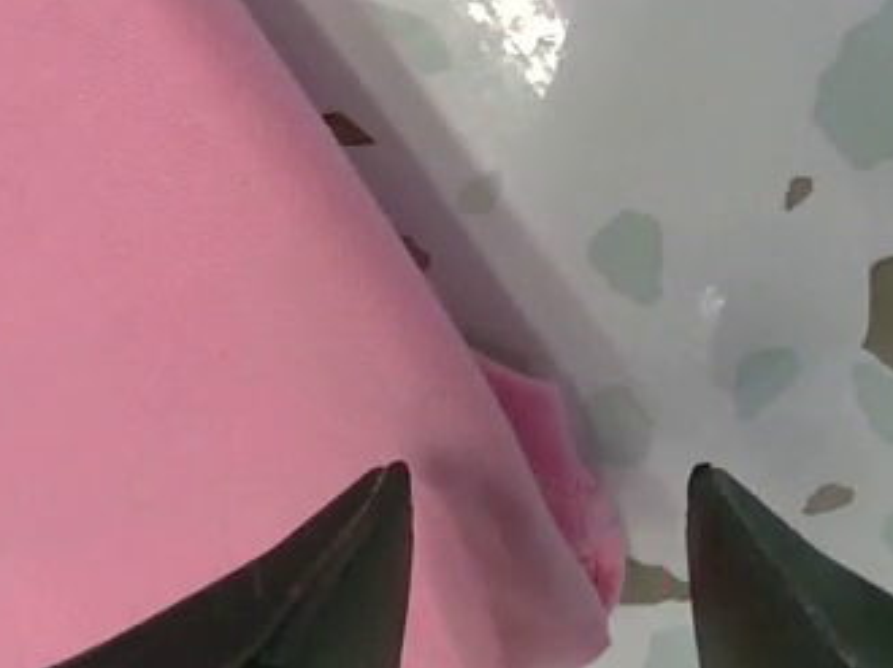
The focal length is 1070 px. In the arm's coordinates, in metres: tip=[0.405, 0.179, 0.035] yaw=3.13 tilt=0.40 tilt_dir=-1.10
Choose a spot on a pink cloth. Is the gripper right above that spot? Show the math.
Pink cloth: at (50, 309)
Where the gripper would land: (563, 434)
Offset right in the picture ≈ -0.079 m
Offset up in the picture ≈ 0.016 m
Picture right, in the arm's axes = (cos(yaw), sin(yaw)) = (cos(3.13), sin(3.13)) = (-1.000, 0.012)
Picture up, in the arm's axes = (-sin(yaw), cos(yaw)) = (-0.012, -1.000)
Move = offset right * picture right + offset up * picture up = -0.079 * (-1.000, 0.012) + 0.016 * (-0.012, -1.000) = (0.079, -0.017) m
Goal = tip + move = (0.405, 0.179) + (0.079, -0.017) = (0.484, 0.162) m
Length of the move = sqrt(0.079^2 + (-0.017)^2) = 0.081 m
Lined up (within 0.02 m)? 0.081 >= 0.02, so no
